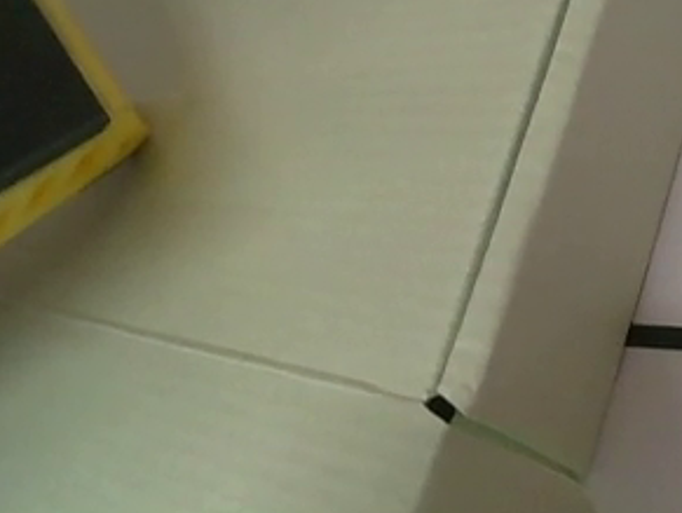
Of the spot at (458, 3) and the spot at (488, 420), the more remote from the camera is the spot at (458, 3).
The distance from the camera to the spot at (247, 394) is 13 cm.
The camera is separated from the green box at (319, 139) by 15 cm.
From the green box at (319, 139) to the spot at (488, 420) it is 6 cm.
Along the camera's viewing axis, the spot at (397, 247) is 13 cm out.
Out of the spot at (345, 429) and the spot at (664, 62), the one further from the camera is the spot at (664, 62).
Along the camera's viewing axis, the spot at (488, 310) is 12 cm out.
